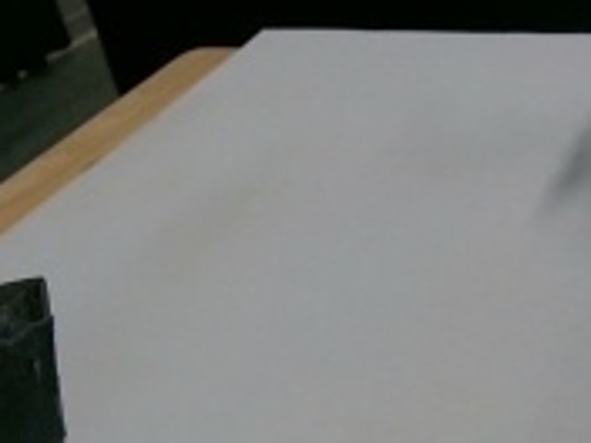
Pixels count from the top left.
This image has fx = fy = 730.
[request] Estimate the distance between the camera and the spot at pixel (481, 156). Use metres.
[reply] 0.498 m.
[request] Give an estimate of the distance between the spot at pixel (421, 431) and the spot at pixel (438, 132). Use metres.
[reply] Just about 0.278 m.
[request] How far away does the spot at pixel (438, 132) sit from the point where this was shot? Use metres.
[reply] 0.536 m.
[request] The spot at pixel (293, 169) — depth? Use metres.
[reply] About 0.528 m.
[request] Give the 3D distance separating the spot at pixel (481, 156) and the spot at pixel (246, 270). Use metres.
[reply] My estimate is 0.184 m.
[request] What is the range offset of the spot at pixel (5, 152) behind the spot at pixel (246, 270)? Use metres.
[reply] by 1.793 m
